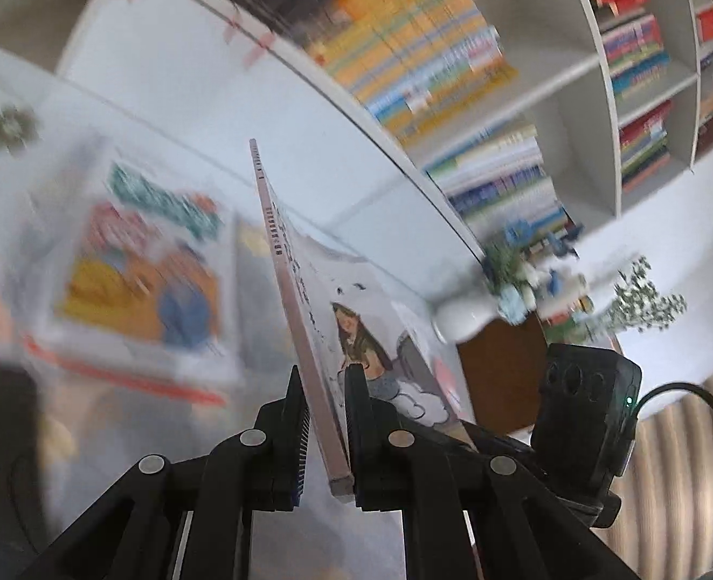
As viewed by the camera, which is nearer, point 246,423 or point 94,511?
point 94,511

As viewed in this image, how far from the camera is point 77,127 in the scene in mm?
229

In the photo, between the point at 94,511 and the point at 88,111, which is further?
the point at 88,111

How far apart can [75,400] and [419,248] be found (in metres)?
0.61

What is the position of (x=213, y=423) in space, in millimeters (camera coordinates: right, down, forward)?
(-115, 110, 237)

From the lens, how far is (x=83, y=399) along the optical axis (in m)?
0.16

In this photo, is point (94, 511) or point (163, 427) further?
point (163, 427)

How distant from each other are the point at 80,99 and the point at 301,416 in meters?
0.43

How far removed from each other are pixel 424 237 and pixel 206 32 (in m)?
0.51

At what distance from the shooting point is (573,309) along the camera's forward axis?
975 millimetres

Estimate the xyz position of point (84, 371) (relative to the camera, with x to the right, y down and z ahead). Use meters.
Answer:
(-0.187, 0.058, 0.167)

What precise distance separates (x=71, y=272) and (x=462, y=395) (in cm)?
79.0

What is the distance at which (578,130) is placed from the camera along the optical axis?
599 mm

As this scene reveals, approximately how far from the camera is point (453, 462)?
77 millimetres

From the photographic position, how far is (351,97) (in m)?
0.38

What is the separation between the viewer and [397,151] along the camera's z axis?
45.1cm

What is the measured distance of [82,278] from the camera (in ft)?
0.62
